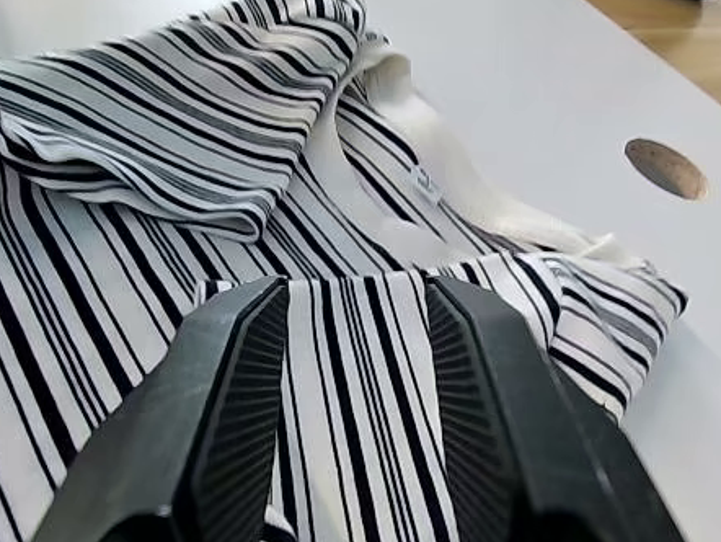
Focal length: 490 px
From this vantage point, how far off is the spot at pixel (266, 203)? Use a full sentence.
The spot at pixel (266, 203) appears at a camera distance of 176 mm.

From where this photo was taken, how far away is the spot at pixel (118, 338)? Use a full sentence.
The spot at pixel (118, 338) is at a depth of 146 mm.

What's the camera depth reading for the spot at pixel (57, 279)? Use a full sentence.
Looking through the camera, the spot at pixel (57, 279) is about 150 mm away.

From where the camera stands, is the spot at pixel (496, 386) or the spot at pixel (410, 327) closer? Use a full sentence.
Of the spot at pixel (410, 327) and the spot at pixel (496, 386), the one nearer the lens is the spot at pixel (496, 386).

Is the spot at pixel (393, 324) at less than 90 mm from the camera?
no

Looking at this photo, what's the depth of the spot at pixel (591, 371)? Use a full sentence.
The picture puts the spot at pixel (591, 371) at a depth of 164 mm.

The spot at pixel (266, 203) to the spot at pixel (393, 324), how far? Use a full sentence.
The distance of the spot at pixel (266, 203) from the spot at pixel (393, 324) is about 62 mm.

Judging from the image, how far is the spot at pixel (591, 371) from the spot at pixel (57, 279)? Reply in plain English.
Straight-line distance, the spot at pixel (591, 371) to the spot at pixel (57, 279): 171 mm.

